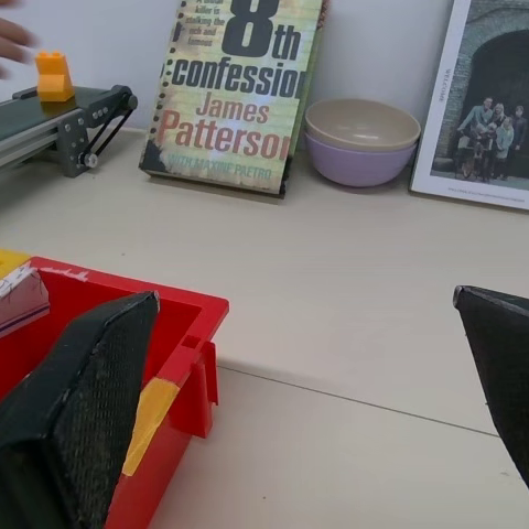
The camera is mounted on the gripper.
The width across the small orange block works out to 38mm.
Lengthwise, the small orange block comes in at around 56mm.
